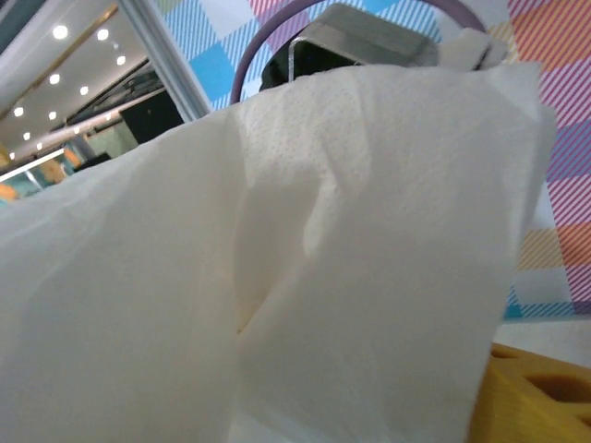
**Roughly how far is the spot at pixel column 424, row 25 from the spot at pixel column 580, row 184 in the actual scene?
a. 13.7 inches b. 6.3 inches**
a.

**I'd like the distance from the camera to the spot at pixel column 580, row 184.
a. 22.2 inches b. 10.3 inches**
a.

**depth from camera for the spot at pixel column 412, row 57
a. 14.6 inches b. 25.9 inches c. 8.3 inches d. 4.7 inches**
d.

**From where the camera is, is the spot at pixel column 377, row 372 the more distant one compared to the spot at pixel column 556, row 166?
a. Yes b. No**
b.

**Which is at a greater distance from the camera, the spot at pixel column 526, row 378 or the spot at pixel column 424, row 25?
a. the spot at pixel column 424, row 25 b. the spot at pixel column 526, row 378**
a.

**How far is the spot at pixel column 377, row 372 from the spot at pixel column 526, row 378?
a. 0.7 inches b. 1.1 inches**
b.

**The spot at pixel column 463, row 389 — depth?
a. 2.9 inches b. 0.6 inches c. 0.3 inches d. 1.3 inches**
a.

